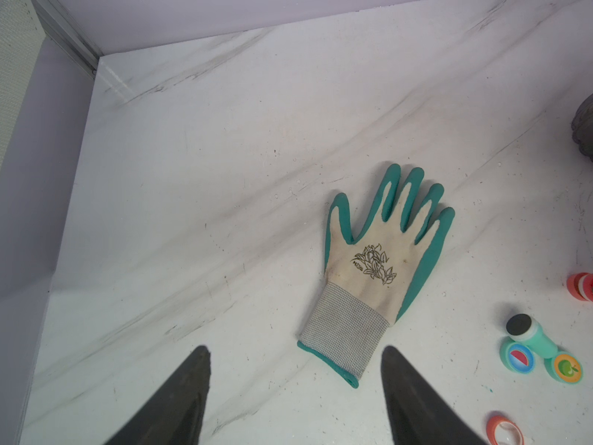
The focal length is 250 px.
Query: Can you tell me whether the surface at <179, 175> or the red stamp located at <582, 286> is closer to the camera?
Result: red stamp located at <582, 286>
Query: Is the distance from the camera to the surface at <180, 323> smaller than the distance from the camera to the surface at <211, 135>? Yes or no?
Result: yes
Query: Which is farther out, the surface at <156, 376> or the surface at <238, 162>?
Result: surface at <238, 162>
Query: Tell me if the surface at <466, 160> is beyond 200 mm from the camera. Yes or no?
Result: yes
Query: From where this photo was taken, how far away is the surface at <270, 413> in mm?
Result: 253
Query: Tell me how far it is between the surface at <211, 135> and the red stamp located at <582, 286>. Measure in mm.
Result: 453
